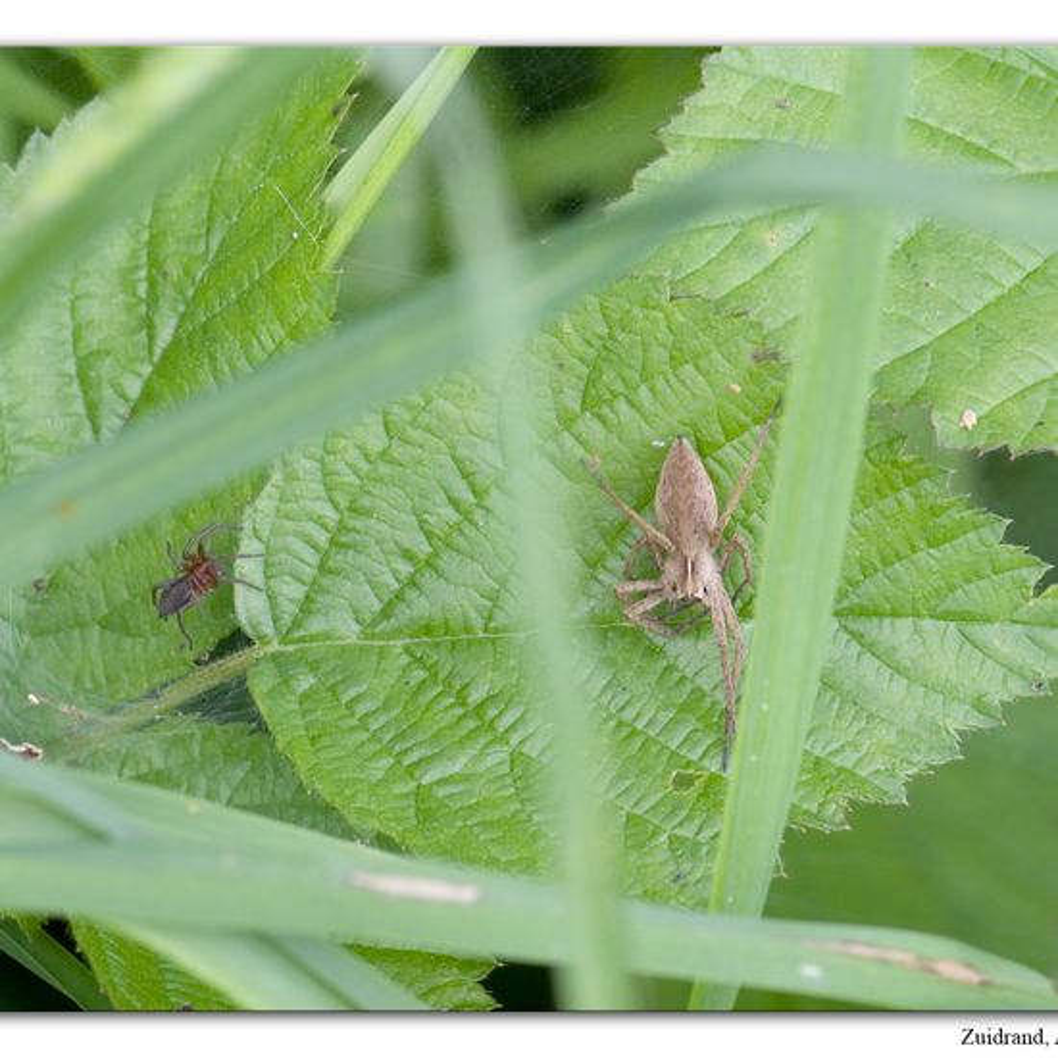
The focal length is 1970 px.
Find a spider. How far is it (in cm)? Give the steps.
Pixel: (689, 558)
Edge pixels: (678, 439), (724, 770)
Apparent span = sqrt((724 - 678)**2 + (770 - 439)**2) = 334 px
Actual span ~ 2.8 cm
Depth = focal length * actual span / apparent span = 1970 * 2.8 / 334 = 16.5 cm
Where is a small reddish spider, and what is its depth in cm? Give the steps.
Pixel: (195, 578)
Edge pixels: (164, 618), (235, 526)
Apparent span = sqrt((235 - 164)**2 + (618 - 526)**2) = 116 px
Actual span ~ 1.0 cm
Depth = focal length * actual span / apparent span = 1970 * 1.0 / 116 = 17.0 cm
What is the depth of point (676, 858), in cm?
16.7
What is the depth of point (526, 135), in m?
0.175
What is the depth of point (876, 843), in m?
0.180
